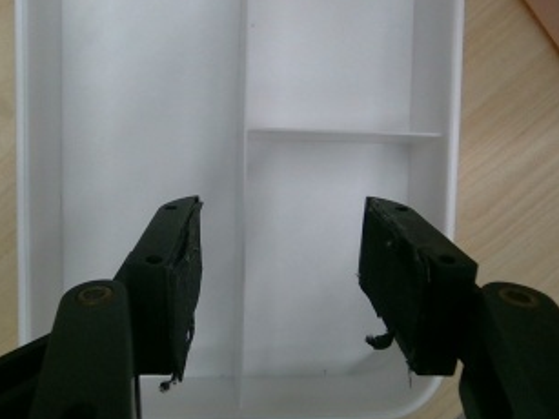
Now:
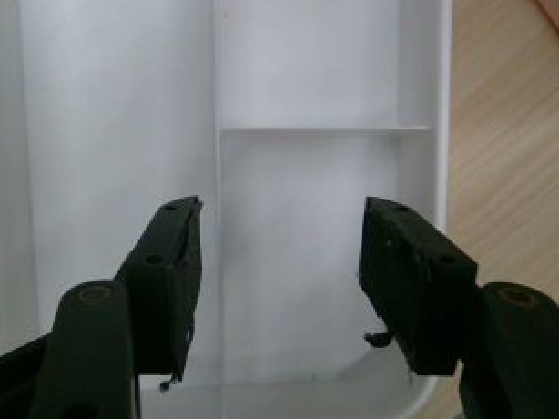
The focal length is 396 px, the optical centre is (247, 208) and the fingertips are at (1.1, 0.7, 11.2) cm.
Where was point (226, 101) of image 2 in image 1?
[252, 103]
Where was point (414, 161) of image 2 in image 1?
[425, 166]
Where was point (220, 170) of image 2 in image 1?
[246, 167]
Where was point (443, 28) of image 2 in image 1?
[456, 38]
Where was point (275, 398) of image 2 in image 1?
[289, 389]
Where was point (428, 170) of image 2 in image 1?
[439, 174]
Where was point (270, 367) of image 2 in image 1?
[285, 359]
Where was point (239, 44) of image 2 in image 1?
[265, 51]
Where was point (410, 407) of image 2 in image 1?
[413, 403]
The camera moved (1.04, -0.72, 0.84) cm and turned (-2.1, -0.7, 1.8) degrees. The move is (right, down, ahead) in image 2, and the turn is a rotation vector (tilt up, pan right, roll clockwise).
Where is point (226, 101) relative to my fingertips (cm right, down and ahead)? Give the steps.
In image 1: (252, 103)
Lens distortion: small
With the camera's turn undone = (252, 103) rotated by (2.1, 0.7, -1.8) degrees = (253, 87)
Parallax in x = 253 - 226 = 27 px
Pixels from centre = 253 - 247 = 6 px
Depth = (focal length * move right - pixels from centre * move ahead) / parallax = (396 * 1.04 - 6 * 0.84) / 27 = (411.84 - 5.04) / 27 = 406.8 / 27 = 15.1 cm
Right of the camera = (x - centre x) * depth / focal length = (226 - 247) * 15.1 / 396 = -0.8 cm
Down from the camera = (y - centre y) * depth / focal length = (101 - 208) * 15.1 / 396 = -4.1 cm
Offset = (right, down, depth) - fingertips = (-0.8, -4.1, 15.1) - (1.1, 0.7, 11.2) = (-1.9, -4.8, 3.9) cm
Is that point where the fingertips would close? no
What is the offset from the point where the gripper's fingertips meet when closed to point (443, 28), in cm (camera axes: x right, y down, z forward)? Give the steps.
In image 1: (456, 38)
Lens distortion: small
With the camera's turn undone = (456, 38) rotated by (2.1, 0.7, -1.8) degrees = (460, 13)
Parallax in x = 460 - 443 = 17 px
Pixels from centre = 460 - 247 = 213 px
Depth = (focal length * move right - pixels from centre * move ahead) / parallax = (396 * 1.04 - 213 * 0.84) / 17 = (411.84 - 178.92) / 17 = 232.92 / 17 = 13.7 cm
Right of the camera = (x - centre x) * depth / focal length = (443 - 247) * 13.7 / 396 = 6.8 cm
Down from the camera = (y - centre y) * depth / focal length = (28 - 208) * 13.7 / 396 = -6.2 cm
Offset = (right, down, depth) - fingertips = (6.8, -6.2, 13.7) - (1.1, 0.7, 11.2) = (5.7, -6.9, 2.5) cm
Is that point where the fingertips would close? no
